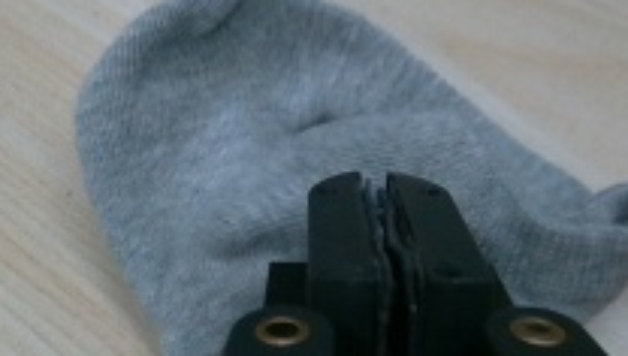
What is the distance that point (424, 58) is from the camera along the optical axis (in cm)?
15.0

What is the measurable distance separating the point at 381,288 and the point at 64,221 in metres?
0.080

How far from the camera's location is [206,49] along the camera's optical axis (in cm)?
10.7

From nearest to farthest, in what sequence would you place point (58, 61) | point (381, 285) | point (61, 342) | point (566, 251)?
point (381, 285) → point (566, 251) → point (61, 342) → point (58, 61)

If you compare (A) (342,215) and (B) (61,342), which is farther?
(B) (61,342)

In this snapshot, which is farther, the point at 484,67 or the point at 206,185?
the point at 484,67

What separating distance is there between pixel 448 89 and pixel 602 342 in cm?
5.3

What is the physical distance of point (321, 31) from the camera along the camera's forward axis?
11.1 cm

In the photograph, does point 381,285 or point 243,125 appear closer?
point 381,285

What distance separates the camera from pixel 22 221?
0.130 metres

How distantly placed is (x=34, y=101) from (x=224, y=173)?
0.065 meters

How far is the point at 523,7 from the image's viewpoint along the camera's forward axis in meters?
0.158

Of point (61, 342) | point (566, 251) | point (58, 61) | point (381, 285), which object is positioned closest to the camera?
point (381, 285)

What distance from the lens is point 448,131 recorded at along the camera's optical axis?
0.102 m

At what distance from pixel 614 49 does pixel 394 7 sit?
52 mm

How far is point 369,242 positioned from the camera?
0.079 m

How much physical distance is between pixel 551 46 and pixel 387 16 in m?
0.038

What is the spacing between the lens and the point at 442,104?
4.39 inches

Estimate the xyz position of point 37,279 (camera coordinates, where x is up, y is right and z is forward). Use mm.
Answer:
(-19, -52, 124)

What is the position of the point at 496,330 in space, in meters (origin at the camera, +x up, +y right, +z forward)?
(-0.016, 0.019, 0.068)

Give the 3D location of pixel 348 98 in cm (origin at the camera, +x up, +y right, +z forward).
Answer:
(1.4, 0.6, 11.3)

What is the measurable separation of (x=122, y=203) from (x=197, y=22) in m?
0.030

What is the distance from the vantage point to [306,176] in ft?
0.331
